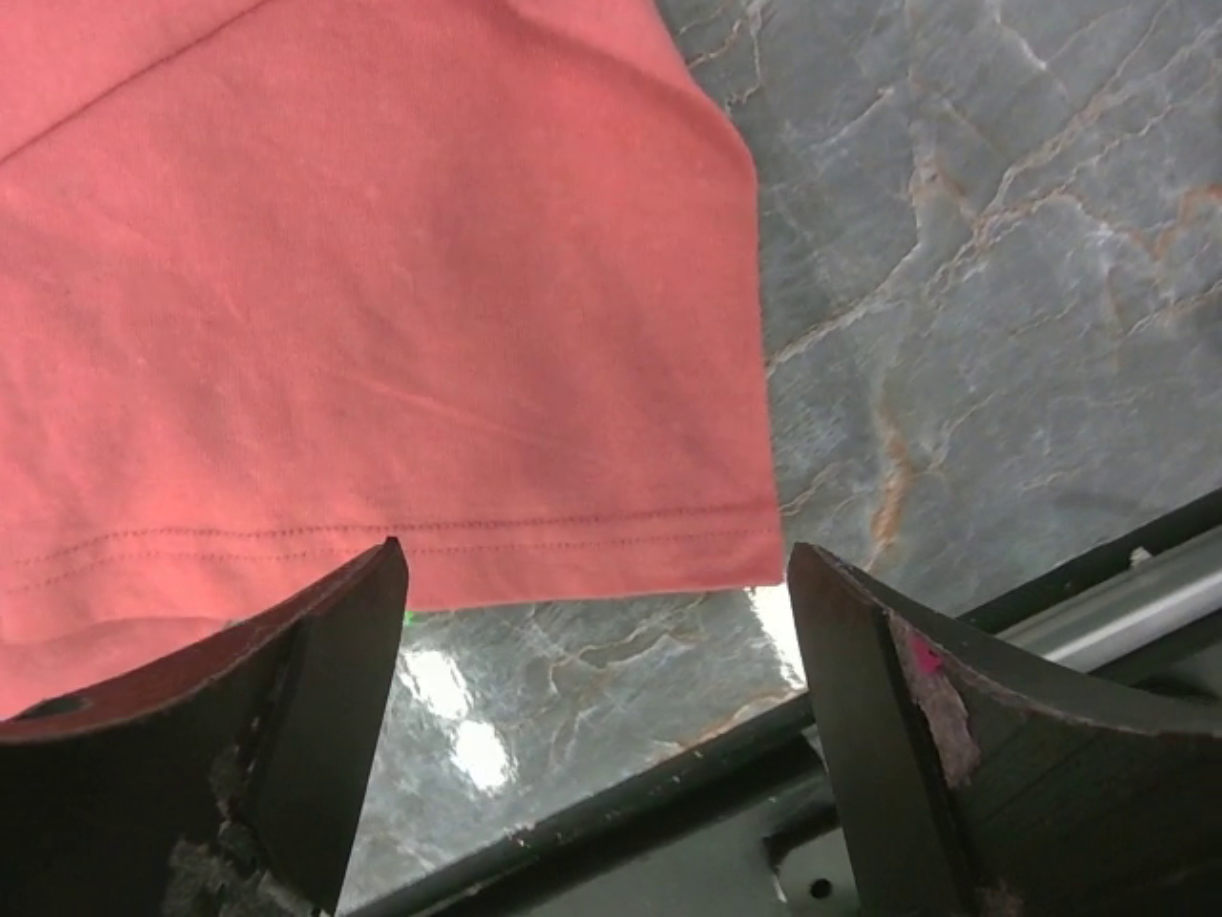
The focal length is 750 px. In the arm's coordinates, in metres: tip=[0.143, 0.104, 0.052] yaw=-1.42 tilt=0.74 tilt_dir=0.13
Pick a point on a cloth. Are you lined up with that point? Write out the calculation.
Cloth: at (363, 272)
Going straight down, the gripper lands at: (595, 519)
Offset right in the image ≈ -0.056 m
Offset up in the image ≈ 0.063 m
Image right, in the arm's axes = (cos(yaw), sin(yaw)) = (cos(-1.42), sin(-1.42)) = (0.150, -0.989)
Image up, in the arm's axes = (-sin(yaw), cos(yaw)) = (0.989, 0.150)
Move = offset right · image right + offset up · image up = -0.056 · (0.150, -0.989) + 0.063 · (0.989, 0.150) = (0.054, 0.065) m
New position = tip + move = (0.143, 0.104) + (0.054, 0.065) = (0.197, 0.169) m
Length of the move = √(0.054² + 0.065²) = 0.085 m
Lined up (within 0.02 m)? 0.085 ≥ 0.02, so no
